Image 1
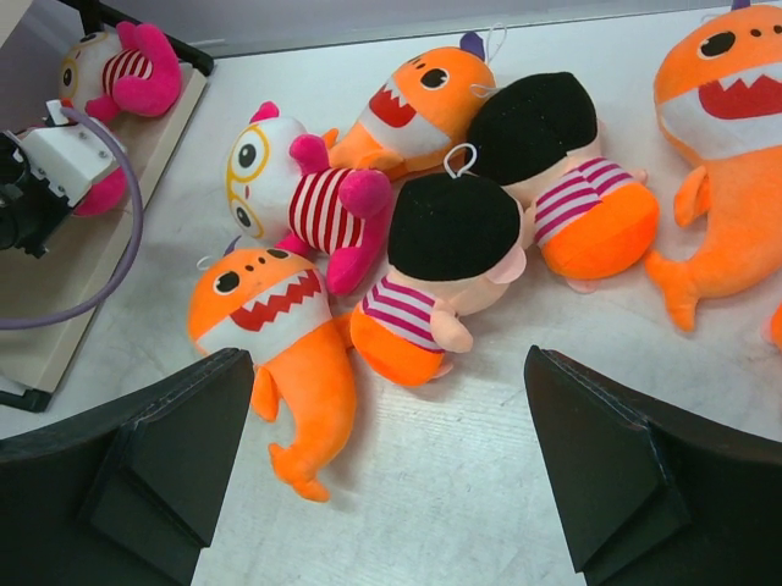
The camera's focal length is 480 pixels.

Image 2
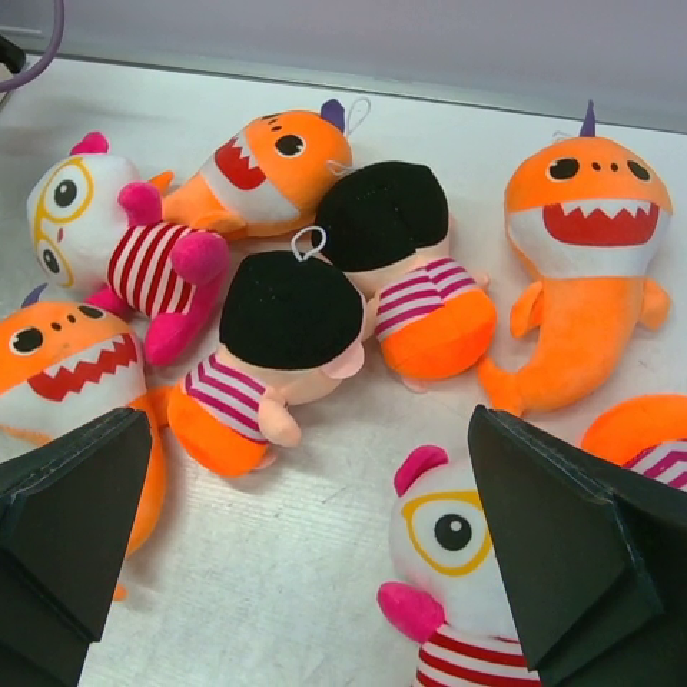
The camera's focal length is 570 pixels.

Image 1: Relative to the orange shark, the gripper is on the right.
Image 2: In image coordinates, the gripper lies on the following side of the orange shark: left.
